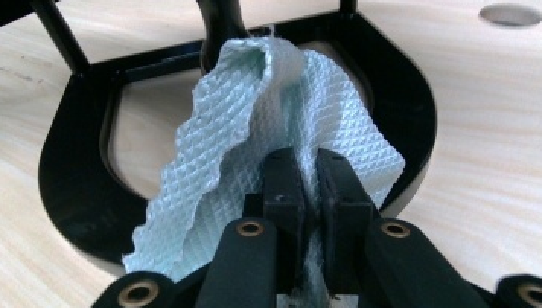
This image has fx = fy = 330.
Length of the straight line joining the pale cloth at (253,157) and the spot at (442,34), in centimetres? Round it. 27
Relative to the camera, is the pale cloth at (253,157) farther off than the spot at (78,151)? no
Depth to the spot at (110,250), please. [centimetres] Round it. 16
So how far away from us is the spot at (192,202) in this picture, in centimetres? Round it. 10
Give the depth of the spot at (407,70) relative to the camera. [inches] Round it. 9
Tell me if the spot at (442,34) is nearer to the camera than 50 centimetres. yes
